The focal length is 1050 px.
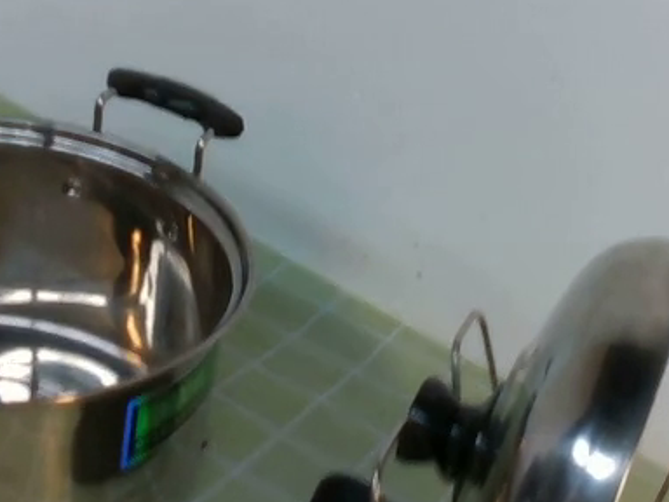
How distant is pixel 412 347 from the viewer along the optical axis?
2.217 feet

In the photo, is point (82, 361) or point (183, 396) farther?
point (82, 361)

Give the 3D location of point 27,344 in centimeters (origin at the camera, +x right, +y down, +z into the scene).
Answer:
(-16.5, 5.0, 58.9)

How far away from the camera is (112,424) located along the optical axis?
41.9 cm

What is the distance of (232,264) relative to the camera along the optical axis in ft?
1.617

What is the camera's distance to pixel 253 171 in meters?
0.721

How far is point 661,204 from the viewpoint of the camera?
0.562 meters

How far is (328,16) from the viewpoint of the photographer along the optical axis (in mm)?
632

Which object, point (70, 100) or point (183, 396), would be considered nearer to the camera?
point (183, 396)

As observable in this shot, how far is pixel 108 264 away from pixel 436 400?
0.243 m

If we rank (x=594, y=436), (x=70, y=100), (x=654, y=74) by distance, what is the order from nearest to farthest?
(x=594, y=436) < (x=654, y=74) < (x=70, y=100)

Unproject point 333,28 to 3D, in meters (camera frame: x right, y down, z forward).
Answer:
(0.000, -0.133, 0.634)

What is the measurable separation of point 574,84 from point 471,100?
65 millimetres

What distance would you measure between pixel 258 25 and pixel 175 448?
29.8cm

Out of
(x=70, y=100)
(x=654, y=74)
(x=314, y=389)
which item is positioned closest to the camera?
(x=654, y=74)

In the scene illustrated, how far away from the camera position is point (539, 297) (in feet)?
2.080

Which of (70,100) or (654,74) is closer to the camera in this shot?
(654,74)

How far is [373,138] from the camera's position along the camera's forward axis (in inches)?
25.67

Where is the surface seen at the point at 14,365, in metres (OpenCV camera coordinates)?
(-0.169, 0.061, 0.580)

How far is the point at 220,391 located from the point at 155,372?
18.9 cm

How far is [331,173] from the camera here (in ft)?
2.241

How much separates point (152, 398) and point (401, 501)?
181mm

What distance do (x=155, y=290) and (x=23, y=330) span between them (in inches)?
3.19
